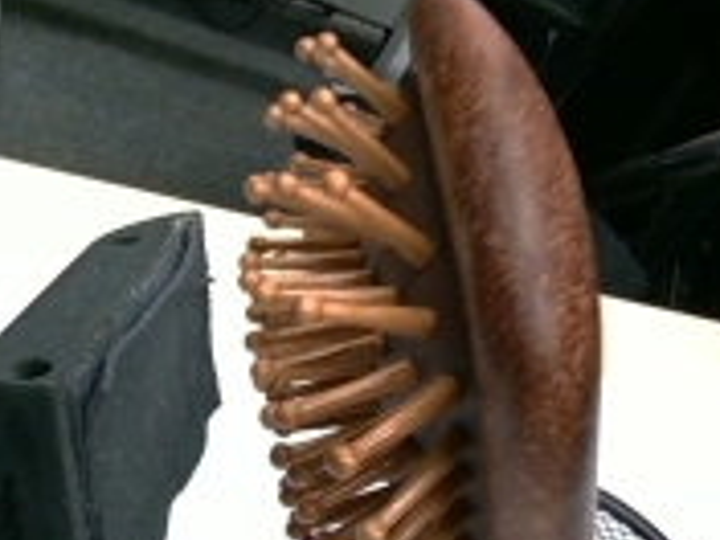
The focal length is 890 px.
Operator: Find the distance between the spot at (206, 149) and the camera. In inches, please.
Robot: 63.7 inches.
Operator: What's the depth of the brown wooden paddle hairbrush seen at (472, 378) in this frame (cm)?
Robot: 8.4 centimetres.
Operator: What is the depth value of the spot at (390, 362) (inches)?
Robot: 3.3 inches.
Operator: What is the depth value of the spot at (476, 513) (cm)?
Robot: 9.5 centimetres.
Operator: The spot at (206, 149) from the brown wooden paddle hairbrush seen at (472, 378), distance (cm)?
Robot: 157.4 centimetres.
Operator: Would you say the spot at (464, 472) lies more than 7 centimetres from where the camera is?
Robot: Yes.
